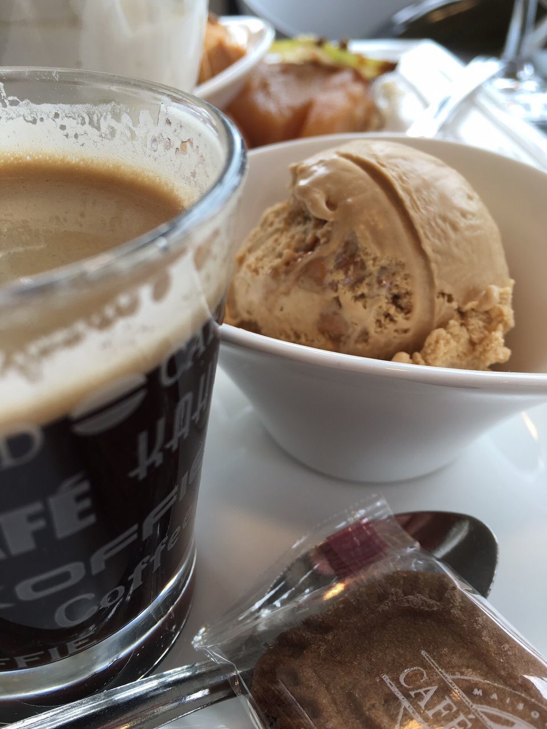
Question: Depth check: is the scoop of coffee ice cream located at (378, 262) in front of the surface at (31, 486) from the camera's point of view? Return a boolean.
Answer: False

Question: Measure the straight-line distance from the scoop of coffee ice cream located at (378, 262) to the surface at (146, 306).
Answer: About 3 inches

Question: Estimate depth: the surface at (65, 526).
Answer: About 6 inches

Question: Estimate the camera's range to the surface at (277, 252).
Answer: About 8 inches

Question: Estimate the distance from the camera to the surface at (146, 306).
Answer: About 6 inches

